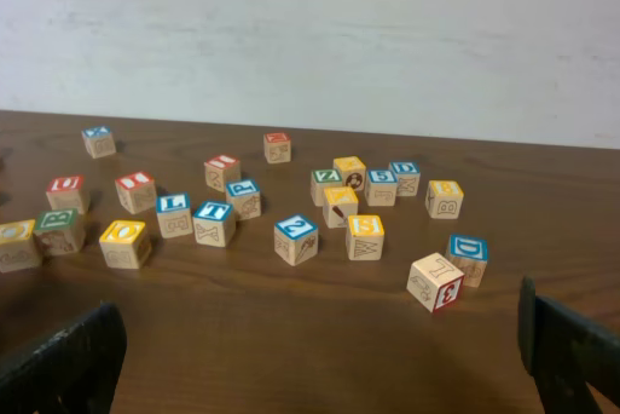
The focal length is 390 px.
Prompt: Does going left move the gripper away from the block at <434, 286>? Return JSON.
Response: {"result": true}

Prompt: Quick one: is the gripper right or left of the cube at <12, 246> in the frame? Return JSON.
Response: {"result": "right"}

